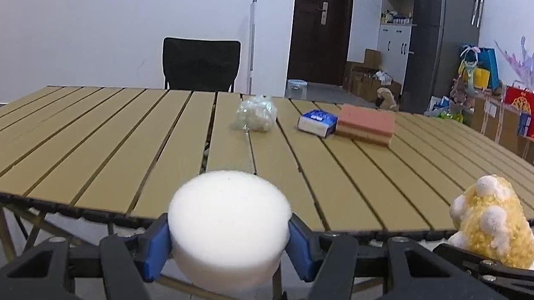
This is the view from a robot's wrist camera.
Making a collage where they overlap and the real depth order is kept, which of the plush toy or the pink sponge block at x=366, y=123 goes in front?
the plush toy
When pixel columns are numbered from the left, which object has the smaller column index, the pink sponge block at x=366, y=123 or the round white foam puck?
the round white foam puck
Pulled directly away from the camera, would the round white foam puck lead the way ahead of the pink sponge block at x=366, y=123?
no
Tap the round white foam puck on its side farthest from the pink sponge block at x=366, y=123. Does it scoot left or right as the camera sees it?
right
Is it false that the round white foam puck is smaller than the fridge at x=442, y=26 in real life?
no
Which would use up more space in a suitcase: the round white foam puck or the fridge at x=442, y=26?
the fridge
